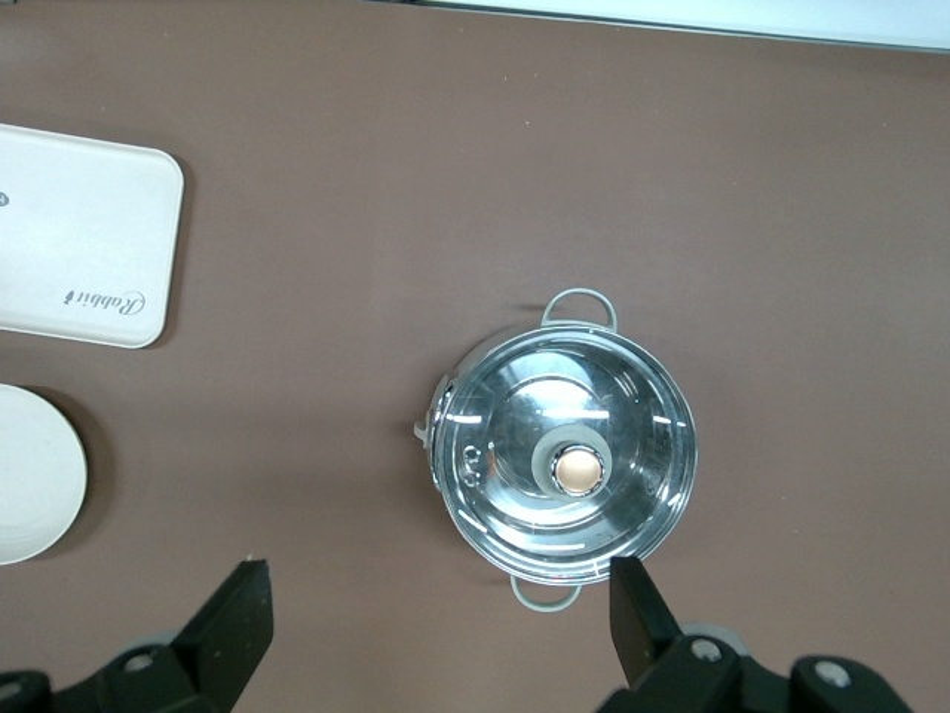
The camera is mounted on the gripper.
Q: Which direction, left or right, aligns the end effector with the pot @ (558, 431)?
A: right
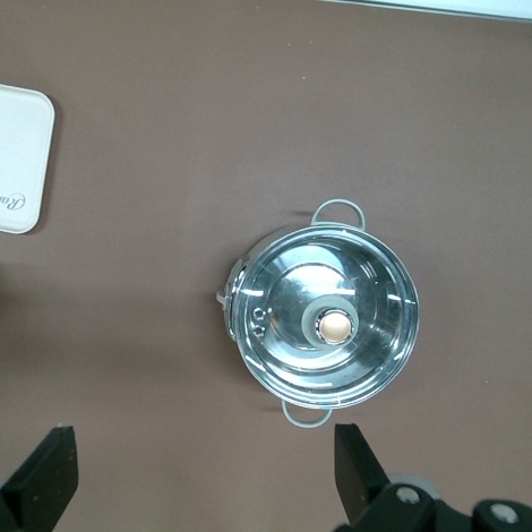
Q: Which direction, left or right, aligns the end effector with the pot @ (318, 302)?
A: right
